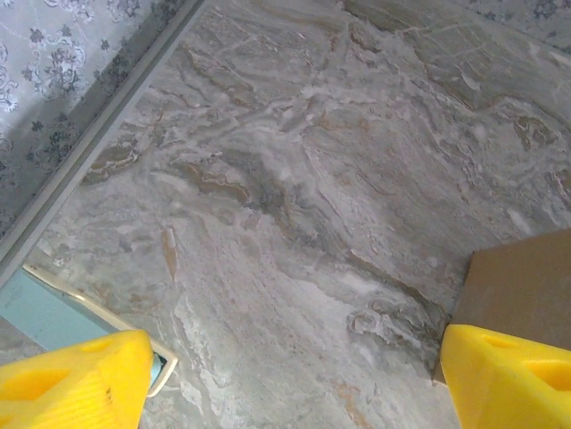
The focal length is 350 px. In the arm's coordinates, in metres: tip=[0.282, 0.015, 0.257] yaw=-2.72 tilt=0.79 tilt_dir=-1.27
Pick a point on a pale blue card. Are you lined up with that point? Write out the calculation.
Pale blue card: pixel (35, 313)
Spot straight below the gripper: (264, 339)
Offset right in the image ~ -0.176 m
Offset up in the image ~ 0.019 m
Image right, in the arm's axes = (cos(yaw), sin(yaw)) = (cos(-2.72), sin(-2.72)) = (-0.912, -0.409)
Image up, in the arm's axes = (-sin(yaw), cos(yaw)) = (0.409, -0.912)
Move = offset right * image right + offset up * image up = -0.176 * (-0.912, -0.409) + 0.019 * (0.409, -0.912) = (0.168, 0.055) m
Goal = tip + move = (0.282, 0.015) + (0.168, 0.055) = (0.450, 0.070) m
Distance to move = sqrt(0.168**2 + 0.055**2) = 0.177 m
Lined up (within 0.02 m)? 0.177 >= 0.02, so no
